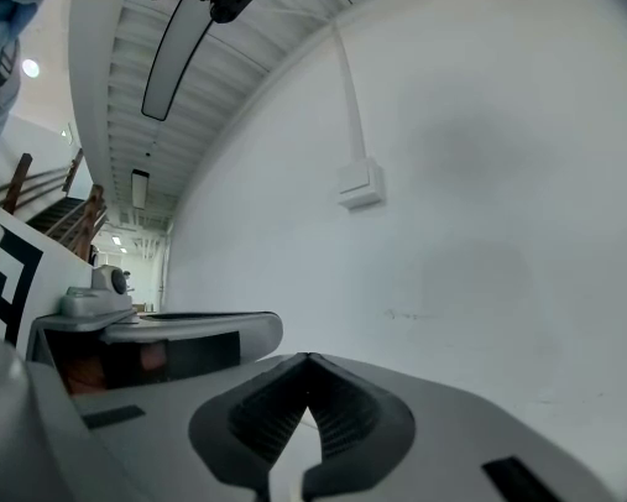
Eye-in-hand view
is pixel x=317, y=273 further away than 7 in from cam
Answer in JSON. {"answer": true}
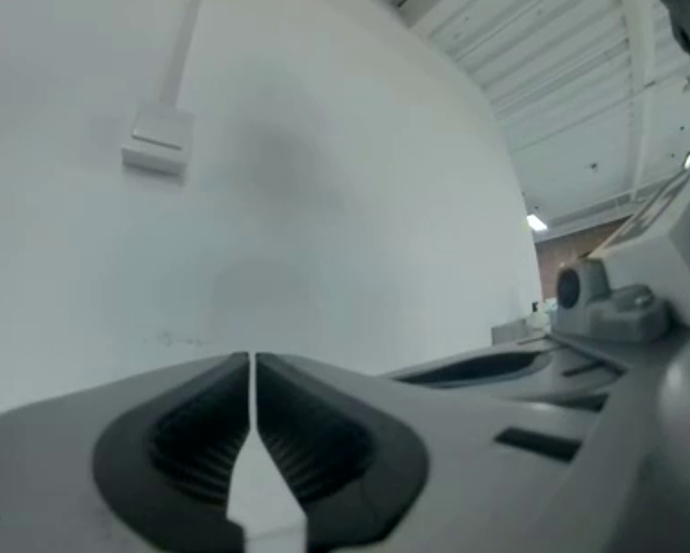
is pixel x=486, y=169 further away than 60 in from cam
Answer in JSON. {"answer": false}
